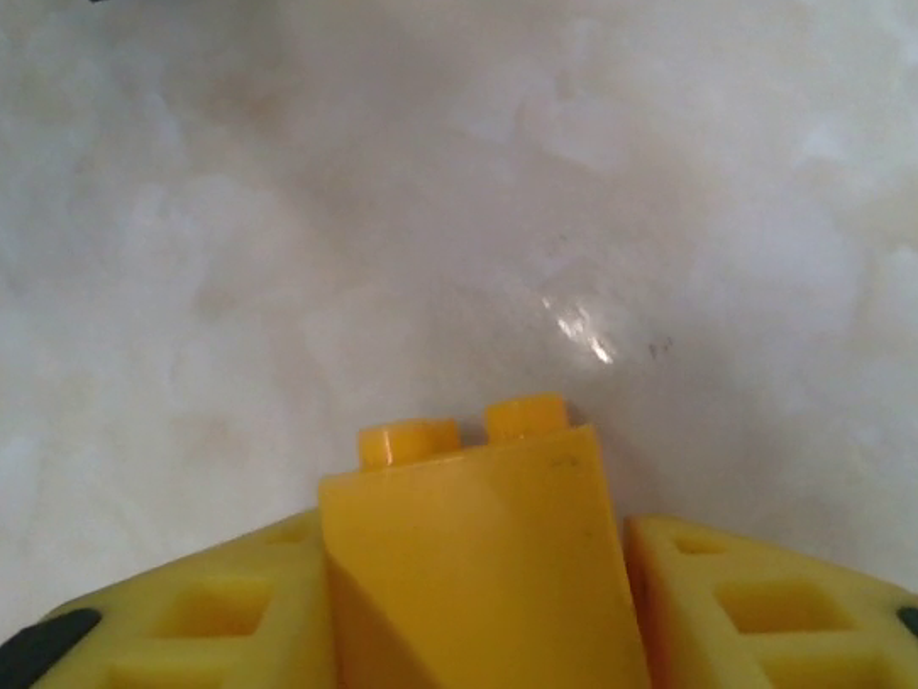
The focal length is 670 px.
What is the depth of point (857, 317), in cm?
9.5
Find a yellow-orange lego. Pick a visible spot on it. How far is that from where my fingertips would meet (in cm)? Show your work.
Where the fingertips would meet: at (499, 541), depth: about 9.3 cm
Yellow-orange lego: at (478, 574), depth: about 7.5 cm
Ahead = object depth - fingertip depth = 7.5 - 9.3 = -1.8 cm
Right of the fingertips: about -0.2 cm
Down from the fingertips: about -0.3 cm
Distance = sqrt(ahead^2 + right^2 + down^2) = sqrt((-1.8)^2 + (-0.2)^2 + (-0.3)^2) = 1.8 cm
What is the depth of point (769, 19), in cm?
10.4
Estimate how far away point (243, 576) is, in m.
0.070
